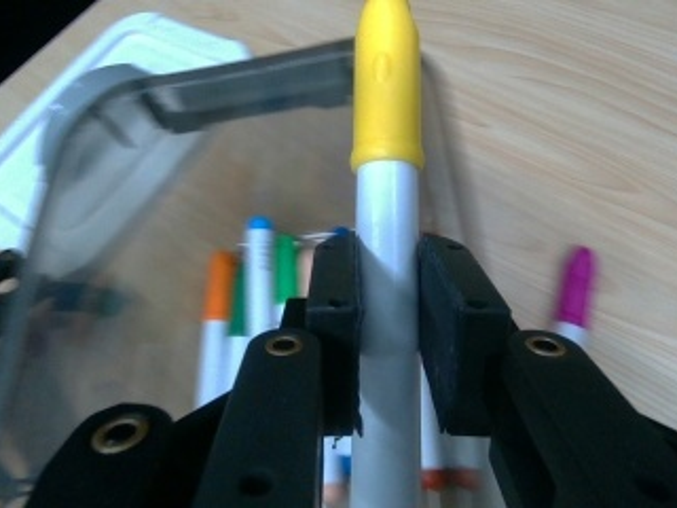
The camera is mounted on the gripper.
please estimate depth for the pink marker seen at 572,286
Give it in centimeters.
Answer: about 24.0 centimetres
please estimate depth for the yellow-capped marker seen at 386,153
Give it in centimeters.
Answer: about 11.1 centimetres
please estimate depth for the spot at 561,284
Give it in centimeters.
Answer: about 25.6 centimetres
